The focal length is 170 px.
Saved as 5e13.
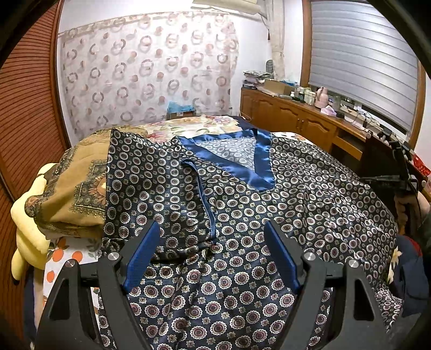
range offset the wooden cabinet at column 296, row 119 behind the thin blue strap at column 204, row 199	112 centimetres.
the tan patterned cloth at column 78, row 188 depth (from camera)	17 centimetres.
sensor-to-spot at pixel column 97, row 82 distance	131 centimetres.
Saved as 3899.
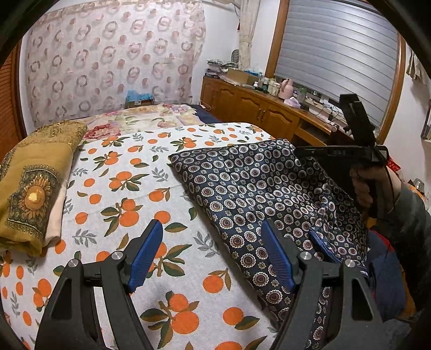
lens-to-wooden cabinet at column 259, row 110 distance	142 centimetres.
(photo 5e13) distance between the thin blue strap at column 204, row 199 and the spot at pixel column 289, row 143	28 centimetres.
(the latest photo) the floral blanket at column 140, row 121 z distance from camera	101 centimetres.
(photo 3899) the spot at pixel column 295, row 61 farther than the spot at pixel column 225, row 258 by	111 centimetres.
